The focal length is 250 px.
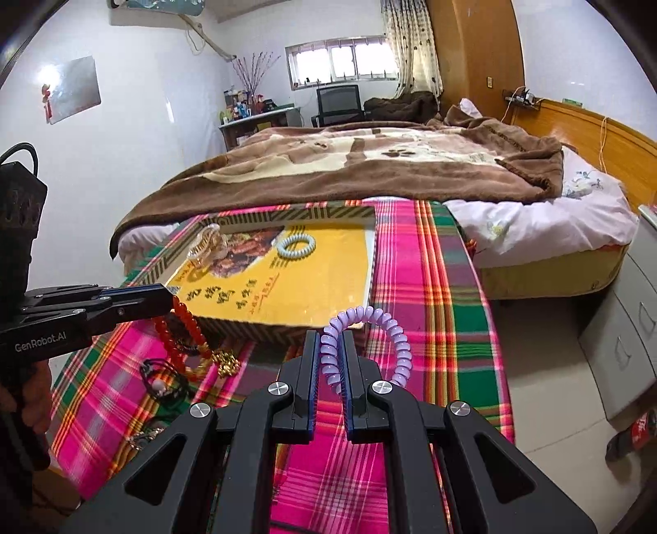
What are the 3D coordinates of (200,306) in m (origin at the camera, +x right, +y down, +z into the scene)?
(-0.162, 0.040, 0.295)

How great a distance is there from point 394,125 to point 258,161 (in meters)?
1.177

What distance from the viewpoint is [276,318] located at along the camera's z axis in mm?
265

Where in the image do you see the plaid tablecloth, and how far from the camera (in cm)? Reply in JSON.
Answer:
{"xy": [410, 288], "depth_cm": 27.4}

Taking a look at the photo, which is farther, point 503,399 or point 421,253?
point 421,253

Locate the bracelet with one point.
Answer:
(184, 329)

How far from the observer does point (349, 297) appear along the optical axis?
27.4cm

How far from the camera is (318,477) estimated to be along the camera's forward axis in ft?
0.455

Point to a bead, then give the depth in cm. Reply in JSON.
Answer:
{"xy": [158, 380], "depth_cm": 20.0}

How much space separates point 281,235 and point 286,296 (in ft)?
0.473

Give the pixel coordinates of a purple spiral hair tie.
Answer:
(369, 325)

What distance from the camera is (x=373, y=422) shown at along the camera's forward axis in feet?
0.222

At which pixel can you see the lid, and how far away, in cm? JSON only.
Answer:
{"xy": [320, 284], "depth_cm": 29.7}

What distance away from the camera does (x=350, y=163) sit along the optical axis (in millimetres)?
827

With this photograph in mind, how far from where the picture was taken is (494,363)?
7.16 inches

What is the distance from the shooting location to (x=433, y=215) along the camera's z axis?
15.54 inches

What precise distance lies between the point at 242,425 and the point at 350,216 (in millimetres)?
355

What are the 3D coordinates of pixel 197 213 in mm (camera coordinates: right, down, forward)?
(-368, -175, 638)

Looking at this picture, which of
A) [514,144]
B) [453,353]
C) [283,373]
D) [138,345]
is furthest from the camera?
[514,144]

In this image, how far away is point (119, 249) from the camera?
650 millimetres

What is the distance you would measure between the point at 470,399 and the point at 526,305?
0.870 meters

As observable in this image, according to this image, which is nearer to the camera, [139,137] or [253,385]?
[253,385]
